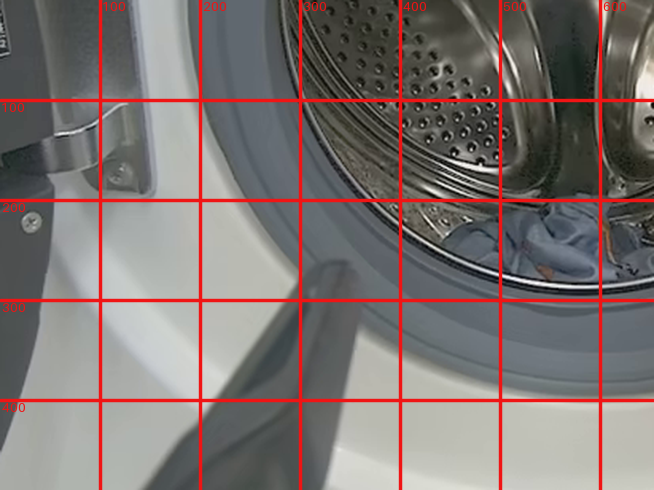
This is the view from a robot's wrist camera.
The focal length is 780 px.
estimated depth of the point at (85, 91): 11.8 inches
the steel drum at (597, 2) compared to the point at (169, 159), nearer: the point at (169, 159)
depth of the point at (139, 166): 12.7 inches
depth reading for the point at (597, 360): 13.6 inches
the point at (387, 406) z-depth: 15.1 inches
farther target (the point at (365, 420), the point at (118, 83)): the point at (365, 420)
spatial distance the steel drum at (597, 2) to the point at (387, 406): 12.6 inches
